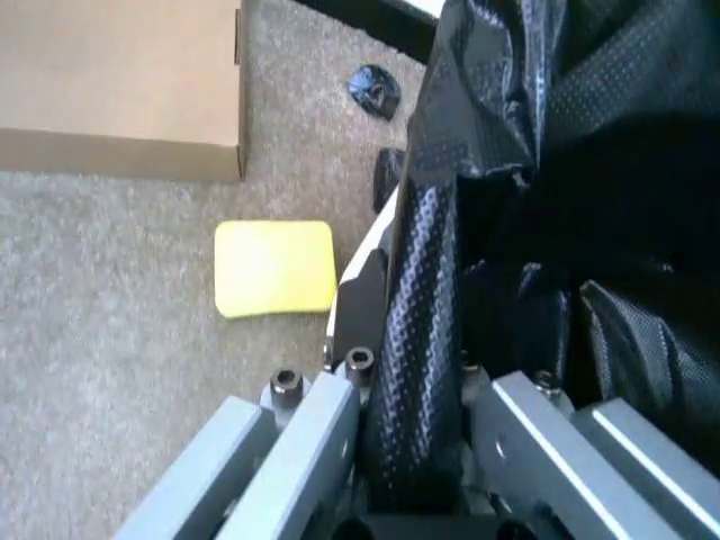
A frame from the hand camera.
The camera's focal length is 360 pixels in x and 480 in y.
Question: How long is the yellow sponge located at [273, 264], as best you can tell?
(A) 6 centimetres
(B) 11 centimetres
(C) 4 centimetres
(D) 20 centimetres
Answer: (B)

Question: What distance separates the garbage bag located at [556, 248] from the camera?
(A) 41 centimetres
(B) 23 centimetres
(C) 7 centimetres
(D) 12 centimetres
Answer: (D)

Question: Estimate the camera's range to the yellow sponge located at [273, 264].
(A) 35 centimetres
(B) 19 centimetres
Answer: (A)

